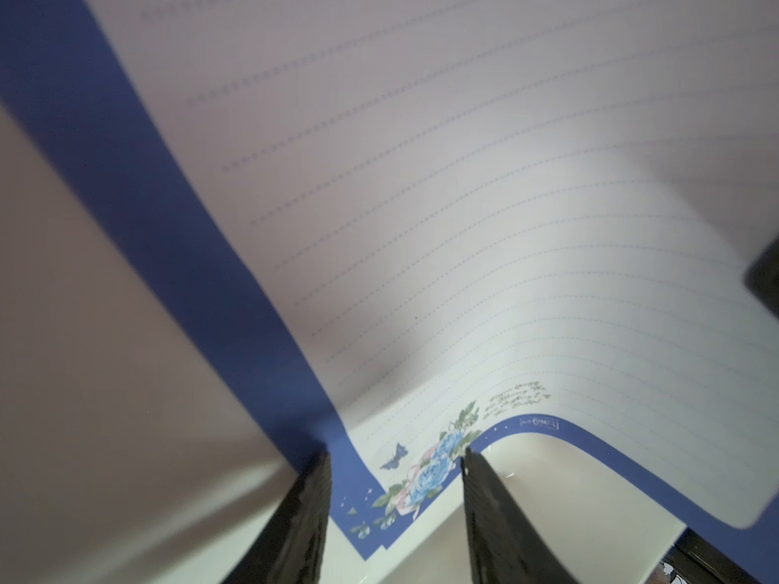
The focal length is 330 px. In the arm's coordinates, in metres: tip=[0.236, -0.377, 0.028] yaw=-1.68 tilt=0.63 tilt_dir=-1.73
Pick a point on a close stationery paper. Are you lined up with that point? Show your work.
Close stationery paper: pixel (497, 191)
Spot straight below the gripper: (370, 439)
Offset right in the picture ~ 0.032 m
Offset up in the picture ~ 0.071 m
Picture right, in the arm's axes = (cos(yaw), sin(yaw)) = (cos(-1.68), sin(-1.68)) = (-0.109, -0.994)
Picture up, in the arm's axes = (-sin(yaw), cos(yaw)) = (0.994, -0.109)
Move = offset right * picture right + offset up * picture up = 0.032 * (-0.109, -0.994) + 0.071 * (0.994, -0.109) = (0.067, -0.040) m
Goal = tip + move = (0.236, -0.377) + (0.067, -0.040) = (0.303, -0.417) m
Length of the move = sqrt(0.067**2 + (-0.040)**2) = 0.078 m
Lined up (within 0.02 m)? 0.078 >= 0.02, so no
